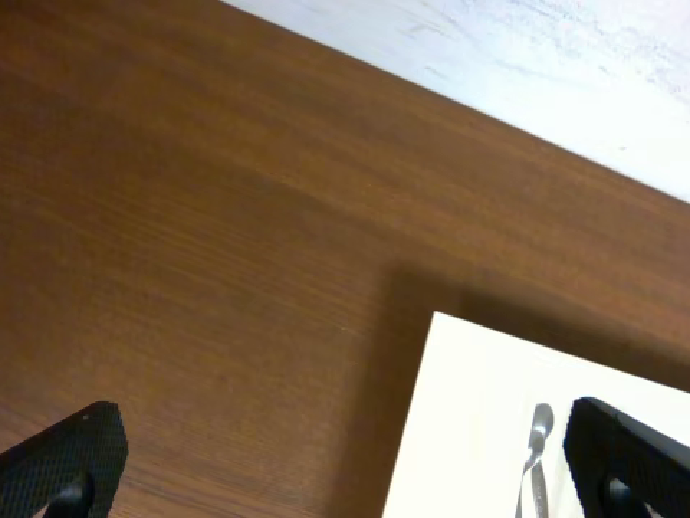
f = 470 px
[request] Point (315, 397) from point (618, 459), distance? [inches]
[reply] 12.7in
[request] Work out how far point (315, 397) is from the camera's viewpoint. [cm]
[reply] 38.3cm
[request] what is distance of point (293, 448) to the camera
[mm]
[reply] 372mm
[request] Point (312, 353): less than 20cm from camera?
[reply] no
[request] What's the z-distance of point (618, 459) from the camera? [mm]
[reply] 77mm
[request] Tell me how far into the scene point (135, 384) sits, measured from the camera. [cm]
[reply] 36.5cm
